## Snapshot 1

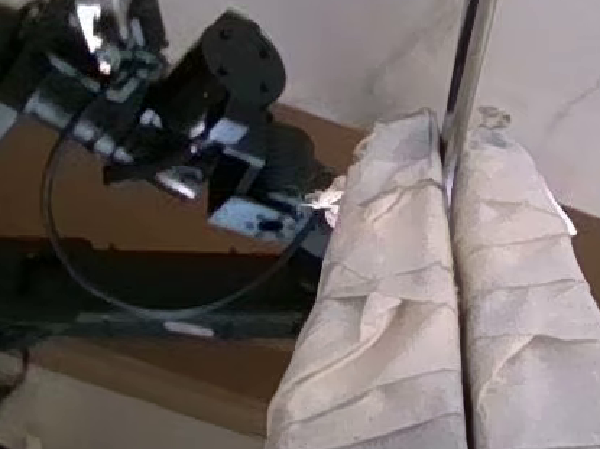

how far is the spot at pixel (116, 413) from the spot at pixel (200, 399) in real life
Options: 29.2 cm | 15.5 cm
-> 15.5 cm
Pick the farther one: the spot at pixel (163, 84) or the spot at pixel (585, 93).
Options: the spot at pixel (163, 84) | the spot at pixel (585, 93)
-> the spot at pixel (585, 93)
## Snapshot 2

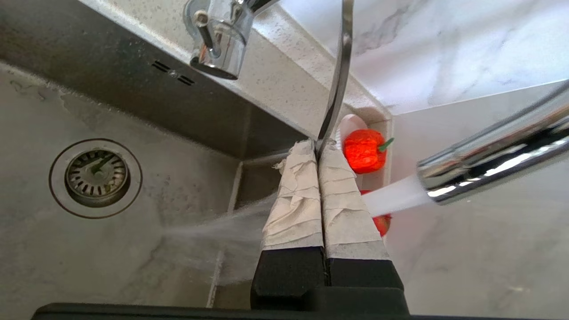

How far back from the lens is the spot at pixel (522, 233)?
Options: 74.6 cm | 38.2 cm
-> 38.2 cm
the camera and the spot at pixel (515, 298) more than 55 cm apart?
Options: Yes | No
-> No
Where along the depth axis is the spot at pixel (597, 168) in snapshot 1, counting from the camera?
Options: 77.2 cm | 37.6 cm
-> 77.2 cm
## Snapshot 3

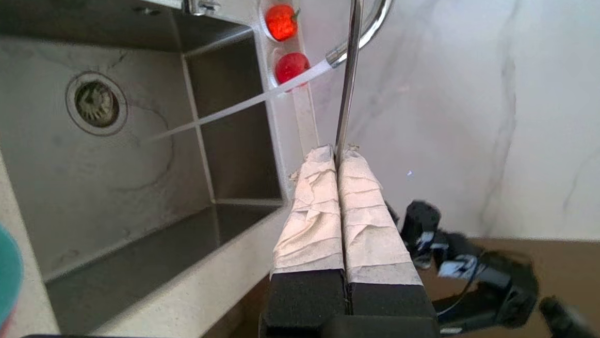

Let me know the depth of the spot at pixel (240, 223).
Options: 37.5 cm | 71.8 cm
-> 71.8 cm
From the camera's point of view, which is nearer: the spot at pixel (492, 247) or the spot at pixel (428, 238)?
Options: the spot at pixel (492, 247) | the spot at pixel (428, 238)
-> the spot at pixel (428, 238)
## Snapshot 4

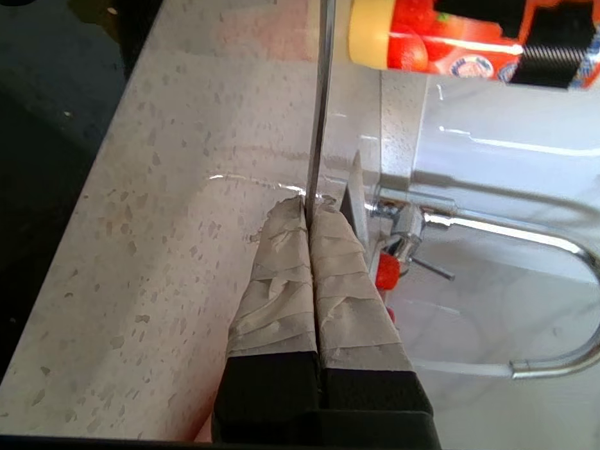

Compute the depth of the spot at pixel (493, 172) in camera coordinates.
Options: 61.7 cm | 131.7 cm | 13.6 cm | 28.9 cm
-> 61.7 cm
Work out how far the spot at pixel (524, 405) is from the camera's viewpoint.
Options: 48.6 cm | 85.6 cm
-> 85.6 cm
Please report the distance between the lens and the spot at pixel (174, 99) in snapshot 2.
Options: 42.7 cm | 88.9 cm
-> 42.7 cm
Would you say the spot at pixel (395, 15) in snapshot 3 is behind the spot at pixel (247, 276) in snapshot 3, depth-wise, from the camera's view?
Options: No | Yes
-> Yes
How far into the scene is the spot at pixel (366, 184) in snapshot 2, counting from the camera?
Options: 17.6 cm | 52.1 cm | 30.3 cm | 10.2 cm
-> 52.1 cm
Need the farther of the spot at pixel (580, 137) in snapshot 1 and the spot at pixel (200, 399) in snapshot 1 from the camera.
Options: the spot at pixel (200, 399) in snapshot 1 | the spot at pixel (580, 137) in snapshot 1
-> the spot at pixel (200, 399) in snapshot 1
